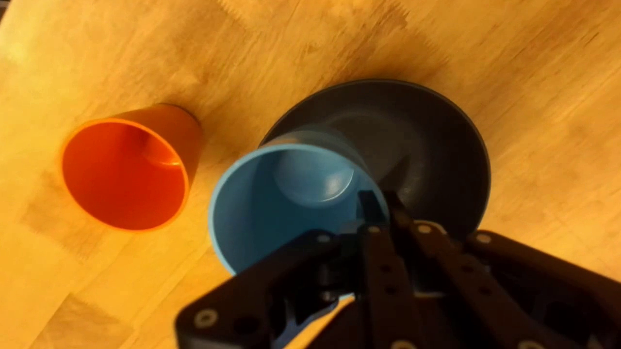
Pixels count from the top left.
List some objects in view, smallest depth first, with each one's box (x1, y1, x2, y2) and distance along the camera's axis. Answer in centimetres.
orange cup: [62, 104, 202, 231], 28.3 cm
black plate: [261, 79, 490, 239], 29.1 cm

